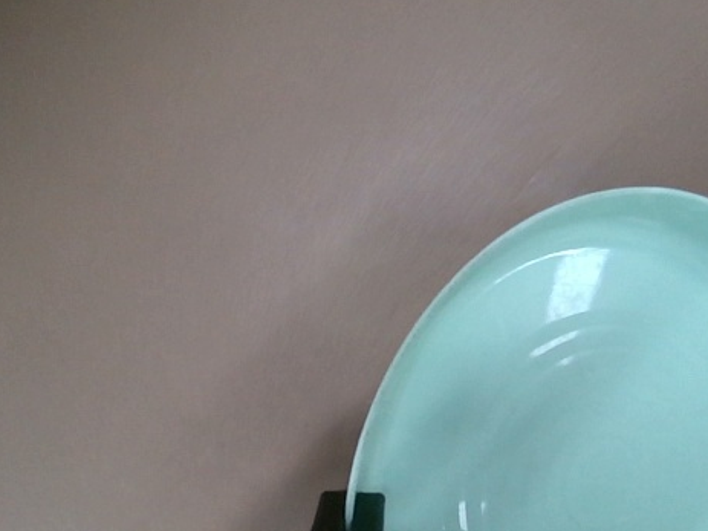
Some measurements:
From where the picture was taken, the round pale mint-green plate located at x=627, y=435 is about 16.5cm away.
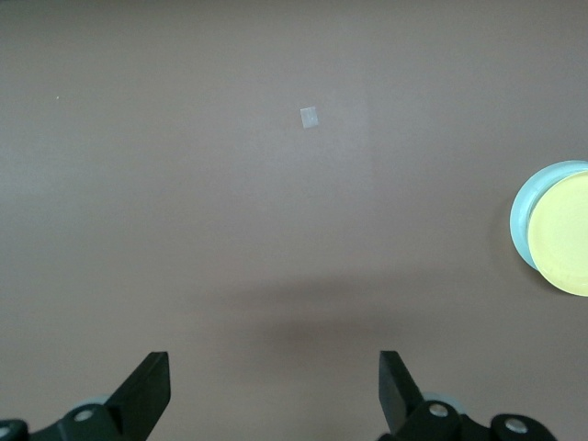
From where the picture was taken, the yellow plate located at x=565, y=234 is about 51.0cm away.
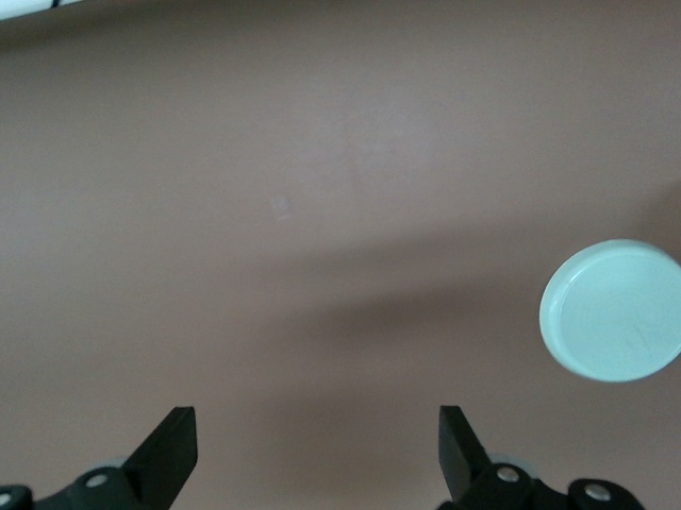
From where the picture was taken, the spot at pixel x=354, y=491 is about 58.4cm away.
